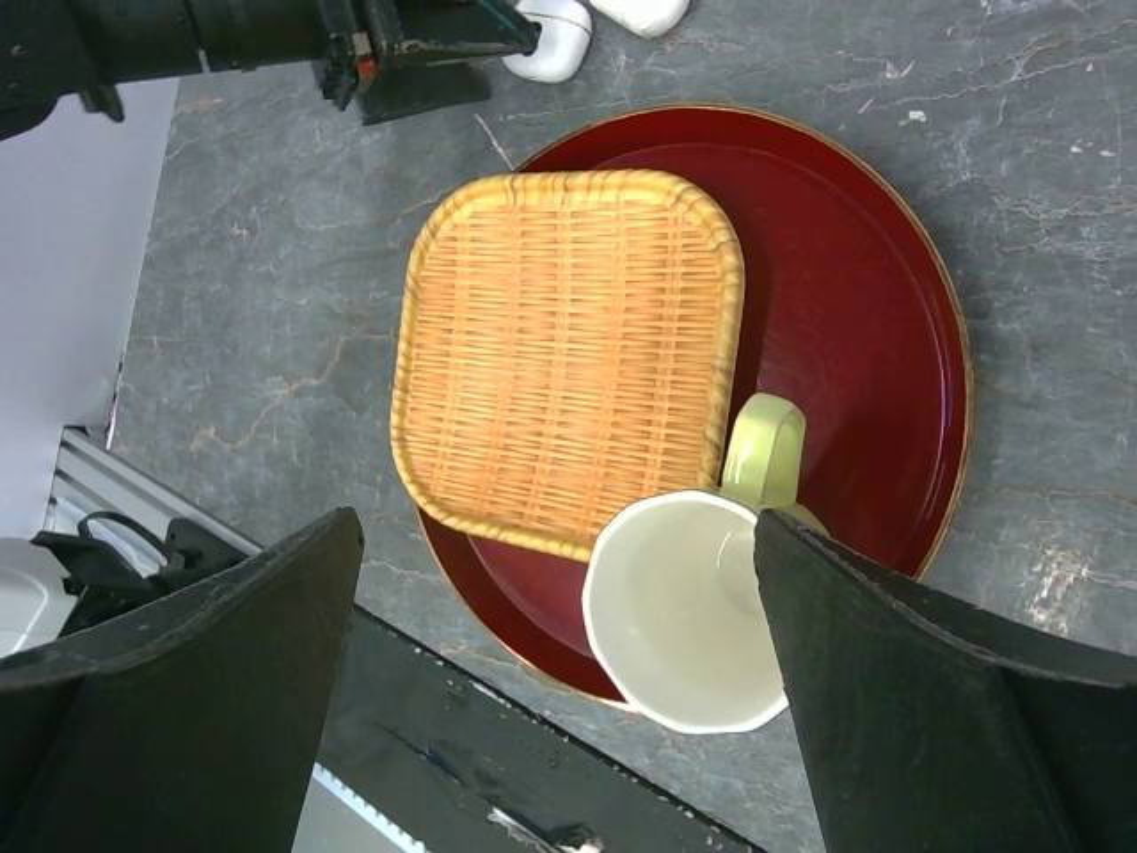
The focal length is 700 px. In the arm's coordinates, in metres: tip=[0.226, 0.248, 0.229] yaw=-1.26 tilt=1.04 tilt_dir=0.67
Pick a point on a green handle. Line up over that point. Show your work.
Green handle: pixel (764, 448)
Going straight down, the gripper lands at: (707, 508)
Offset right in the image ≈ 0.017 m
Offset up in the image ≈ 0.020 m
Image right, in the arm's axes = (cos(yaw), sin(yaw)) = (cos(-1.26), sin(-1.26)) = (0.306, -0.952)
Image up, in the arm's axes = (-sin(yaw), cos(yaw)) = (0.952, 0.306)
Move = offset right × image right + offset up × image up = 0.017 × (0.306, -0.952) + 0.020 × (0.952, 0.306) = (0.024, -0.010) m
Target = tip + move = (0.226, 0.248) + (0.024, -0.010) = (0.250, 0.238) m
Distance to move = √(0.024² + (-0.010)²) = 0.026 m
Lined up before moving (within 0.02 m)? 0.026 ≥ 0.02, so no
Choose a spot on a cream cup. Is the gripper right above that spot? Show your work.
Cream cup: pixel (690, 610)
Going straight down, the gripper lands at: (707, 508)
Offset right in the image ≈ -0.017 m
Offset up in the image ≈ -0.040 m
Image right, in the arm's axes = (cos(yaw), sin(yaw)) = (cos(-1.26), sin(-1.26)) = (0.306, -0.952)
Image up, in the arm's axes = (-sin(yaw), cos(yaw)) = (0.952, 0.306)
Move = offset right × image right + offset up × image up = -0.017 × (0.306, -0.952) + (-0.040) × (0.952, 0.306) = (-0.043, 0.004) m
Target = tip + move = (0.226, 0.248) + (-0.043, 0.004) = (0.183, 0.252) m
Distance to move = √((-0.043)² + 0.004²) = 0.043 m
Lined up (within 0.02 m)? 0.043 ≥ 0.02, so no
